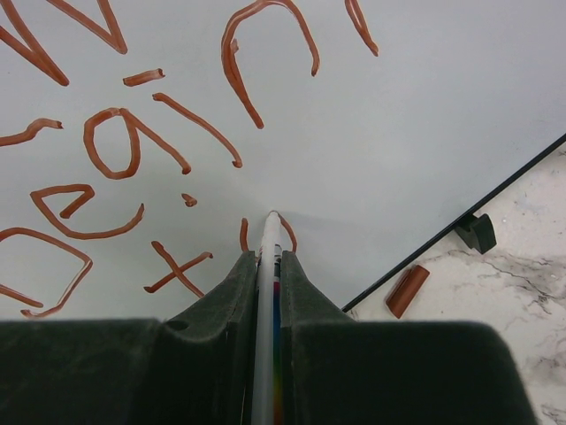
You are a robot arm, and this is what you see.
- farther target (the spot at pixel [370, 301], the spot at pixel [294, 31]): the spot at pixel [370, 301]
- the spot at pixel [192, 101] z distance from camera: 15 centimeters
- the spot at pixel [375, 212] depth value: 21 centimeters
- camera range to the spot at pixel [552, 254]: 25 centimeters
